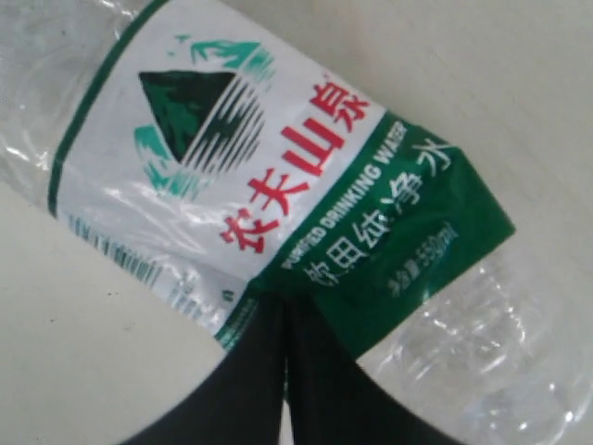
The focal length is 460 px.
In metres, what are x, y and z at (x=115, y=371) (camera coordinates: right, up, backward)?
(-0.068, -0.063, -0.176)

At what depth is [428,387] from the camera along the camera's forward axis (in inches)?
5.30

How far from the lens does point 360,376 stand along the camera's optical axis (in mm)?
79

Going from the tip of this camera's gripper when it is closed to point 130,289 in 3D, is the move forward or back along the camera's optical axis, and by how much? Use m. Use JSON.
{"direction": "forward", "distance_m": 0.039}

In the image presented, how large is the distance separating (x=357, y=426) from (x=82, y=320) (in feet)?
0.463

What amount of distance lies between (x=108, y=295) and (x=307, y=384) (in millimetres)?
110

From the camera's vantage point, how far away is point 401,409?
0.226 ft

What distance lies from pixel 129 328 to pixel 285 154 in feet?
0.342

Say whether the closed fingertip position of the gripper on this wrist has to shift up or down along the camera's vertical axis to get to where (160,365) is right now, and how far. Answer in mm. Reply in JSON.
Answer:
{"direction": "down", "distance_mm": 26}

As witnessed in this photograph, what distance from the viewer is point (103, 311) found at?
0.167 meters

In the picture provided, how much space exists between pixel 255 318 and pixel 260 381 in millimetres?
25

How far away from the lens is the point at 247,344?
89mm

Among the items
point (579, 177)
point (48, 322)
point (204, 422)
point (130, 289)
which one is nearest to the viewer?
point (204, 422)

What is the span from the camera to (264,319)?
0.326 ft

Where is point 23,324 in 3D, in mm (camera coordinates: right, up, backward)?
(-110, -48, -187)

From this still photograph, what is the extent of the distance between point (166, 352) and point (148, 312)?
0.016 meters

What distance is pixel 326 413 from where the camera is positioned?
6.6 cm

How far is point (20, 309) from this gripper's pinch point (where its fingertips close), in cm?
12.6

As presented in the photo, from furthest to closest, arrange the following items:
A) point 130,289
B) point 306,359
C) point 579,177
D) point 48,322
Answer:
point 48,322, point 130,289, point 579,177, point 306,359

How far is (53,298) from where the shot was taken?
17.4 cm

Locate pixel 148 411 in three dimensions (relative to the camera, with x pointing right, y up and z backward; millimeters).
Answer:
(-56, -79, -177)

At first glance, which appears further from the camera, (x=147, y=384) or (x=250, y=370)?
(x=147, y=384)

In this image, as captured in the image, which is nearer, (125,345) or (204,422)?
(204,422)

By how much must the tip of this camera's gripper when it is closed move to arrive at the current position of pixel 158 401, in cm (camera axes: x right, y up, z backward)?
(-5.0, -4.2, -5.3)

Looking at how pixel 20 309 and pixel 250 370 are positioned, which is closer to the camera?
pixel 250 370

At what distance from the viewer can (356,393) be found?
0.073m
